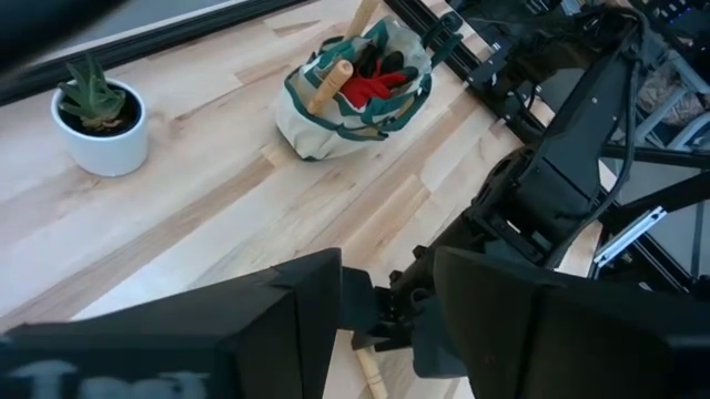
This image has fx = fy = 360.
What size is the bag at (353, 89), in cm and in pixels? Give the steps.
True size ≈ 24.7 cm
Edges: (276, 120), (449, 53)
Size in the image = √((449 − 276)² + (120 − 53)²) = 186 px
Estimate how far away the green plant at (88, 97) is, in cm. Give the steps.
True size ≈ 4.2 cm
Edges: (72, 113), (106, 82)
Size in the image = √((106 − 72)² + (113 − 82)²) = 46 px
Distance from the camera = focal length × true size / size in the image = 360 × 4.2 / 46 = 32.9 cm
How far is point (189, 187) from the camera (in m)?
0.426
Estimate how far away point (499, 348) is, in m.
0.073
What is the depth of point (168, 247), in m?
0.390
